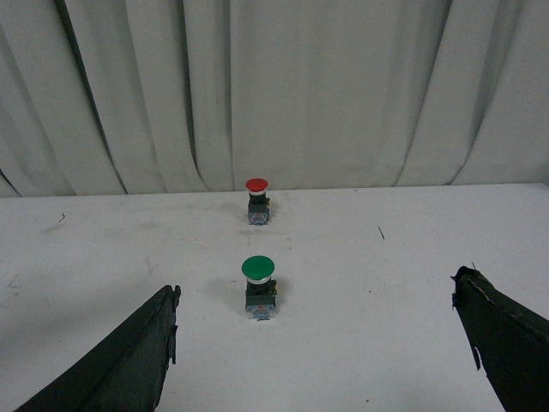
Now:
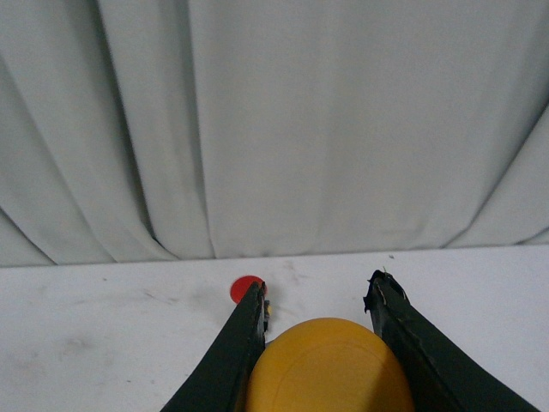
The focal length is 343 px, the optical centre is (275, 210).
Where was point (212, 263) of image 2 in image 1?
[232, 193]
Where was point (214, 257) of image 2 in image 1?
[234, 188]
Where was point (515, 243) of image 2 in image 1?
[444, 184]
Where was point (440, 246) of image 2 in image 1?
[390, 185]
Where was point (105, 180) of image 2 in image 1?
[174, 121]
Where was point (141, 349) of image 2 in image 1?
[187, 228]
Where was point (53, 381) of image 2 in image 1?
[135, 239]
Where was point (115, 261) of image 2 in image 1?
[166, 191]
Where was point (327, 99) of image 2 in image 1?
[302, 70]
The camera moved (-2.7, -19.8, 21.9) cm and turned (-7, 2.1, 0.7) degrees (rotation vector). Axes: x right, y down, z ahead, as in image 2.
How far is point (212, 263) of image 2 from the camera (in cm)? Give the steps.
In image 1: (232, 193)
Lens distortion: small
Corrected for the turn = (232, 193) rotated by (7, -2.1, -0.7) degrees = (218, 151)
Shift in y = 151 - 263 = -112 px
Pixels from centre = 151 - 210 = -59 px
Depth = (focal length * move down - pixels from centre * move ahead) / shift = (343 * (-19.8) - (-59) * 21.9) / (-112) = (-6791.4 - (-1292.1)) / (-112) = -5499.3 / (-112) = 49.1 cm
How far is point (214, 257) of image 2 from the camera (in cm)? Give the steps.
In image 1: (234, 188)
Lens distortion: small
Corrected for the turn = (234, 188) rotated by (7, -2.1, -0.7) degrees = (220, 146)
Shift in y = 146 - 257 = -111 px
Pixels from centre = 146 - 210 = -64 px
Depth = (focal length * move down - pixels from centre * move ahead) / shift = (343 * (-19.8) - (-64) * 21.9) / (-111) = (-6791.4 - (-1401.6)) / (-111) = -5389.8 / (-111) = 48.6 cm
